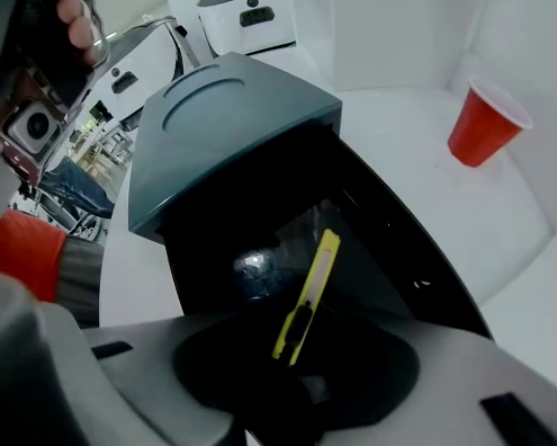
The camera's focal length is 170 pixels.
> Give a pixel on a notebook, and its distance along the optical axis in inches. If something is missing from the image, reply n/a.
n/a
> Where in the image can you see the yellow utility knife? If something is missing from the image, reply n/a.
(308, 294)
